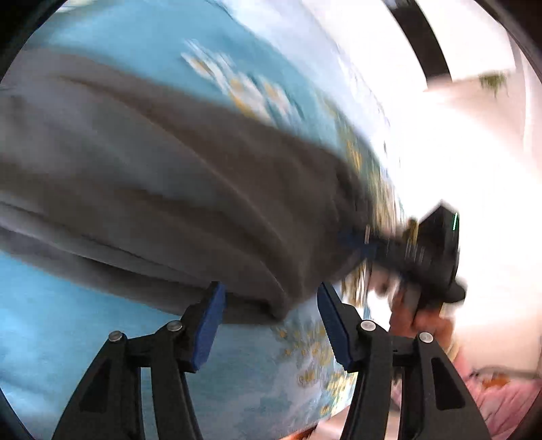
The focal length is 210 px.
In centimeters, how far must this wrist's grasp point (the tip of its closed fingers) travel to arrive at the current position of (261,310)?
8.2

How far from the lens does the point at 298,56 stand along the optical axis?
13.55 inches

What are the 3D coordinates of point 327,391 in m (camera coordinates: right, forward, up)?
(0.099, 0.269, -0.274)

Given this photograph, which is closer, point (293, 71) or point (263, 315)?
point (263, 315)

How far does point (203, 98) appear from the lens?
186 millimetres

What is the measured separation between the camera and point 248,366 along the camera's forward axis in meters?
0.18

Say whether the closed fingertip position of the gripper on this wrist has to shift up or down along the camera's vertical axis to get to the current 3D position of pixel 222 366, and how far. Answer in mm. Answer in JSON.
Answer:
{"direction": "down", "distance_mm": 90}

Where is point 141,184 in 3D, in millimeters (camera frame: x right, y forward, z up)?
(-93, 129, 34)

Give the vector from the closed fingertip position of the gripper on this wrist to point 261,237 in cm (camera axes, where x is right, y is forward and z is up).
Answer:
(-0.8, 6.1, 3.0)

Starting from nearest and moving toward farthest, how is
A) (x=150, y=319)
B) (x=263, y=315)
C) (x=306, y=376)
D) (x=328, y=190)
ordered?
(x=150, y=319) → (x=263, y=315) → (x=306, y=376) → (x=328, y=190)

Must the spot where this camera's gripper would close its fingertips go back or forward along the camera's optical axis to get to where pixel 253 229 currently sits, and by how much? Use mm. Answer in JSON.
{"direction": "forward", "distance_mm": 56}

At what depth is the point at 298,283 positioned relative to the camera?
8.78 inches

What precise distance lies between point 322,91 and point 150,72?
1.350 feet

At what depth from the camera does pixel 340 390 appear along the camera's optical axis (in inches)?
11.80

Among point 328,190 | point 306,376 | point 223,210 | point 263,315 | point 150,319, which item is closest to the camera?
point 150,319

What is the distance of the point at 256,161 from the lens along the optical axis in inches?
8.65

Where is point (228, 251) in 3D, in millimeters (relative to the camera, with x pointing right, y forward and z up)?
(-33, 166, -16)

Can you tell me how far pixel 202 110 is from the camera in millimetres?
182

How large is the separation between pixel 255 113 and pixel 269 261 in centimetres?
18.7

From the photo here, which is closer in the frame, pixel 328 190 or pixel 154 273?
pixel 154 273

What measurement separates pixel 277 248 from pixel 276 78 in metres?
0.30

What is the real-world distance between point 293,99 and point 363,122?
14.84 inches

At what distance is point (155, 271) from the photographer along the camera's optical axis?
130 millimetres

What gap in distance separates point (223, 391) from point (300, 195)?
0.24 metres

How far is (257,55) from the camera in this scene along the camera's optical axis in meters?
0.27

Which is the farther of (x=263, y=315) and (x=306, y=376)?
(x=306, y=376)

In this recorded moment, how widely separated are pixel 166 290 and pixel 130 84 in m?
0.19
